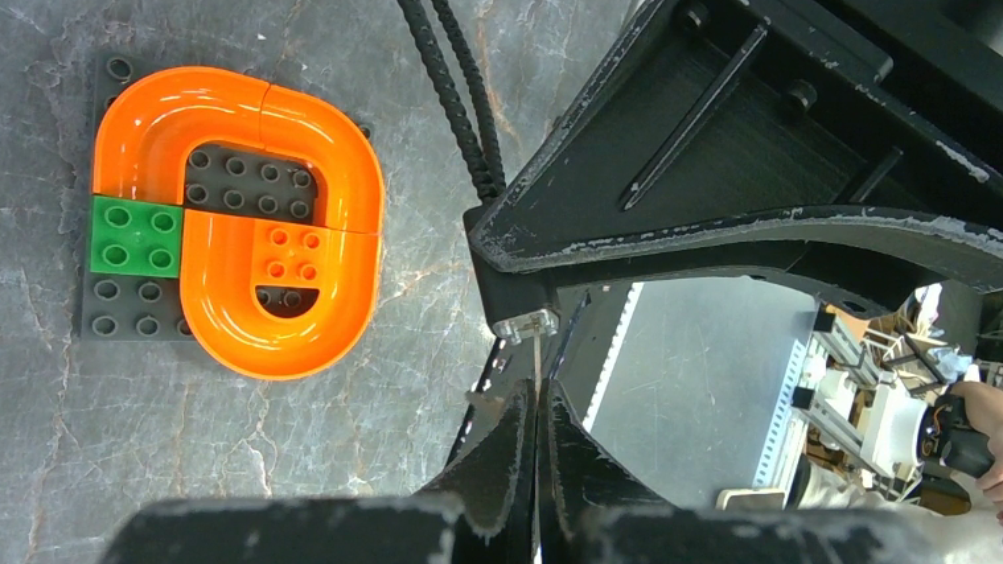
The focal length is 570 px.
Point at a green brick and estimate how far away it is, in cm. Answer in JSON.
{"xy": [136, 227], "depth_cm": 24.0}
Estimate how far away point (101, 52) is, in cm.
24.7
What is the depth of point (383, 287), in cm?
35.2
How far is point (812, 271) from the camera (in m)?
0.169
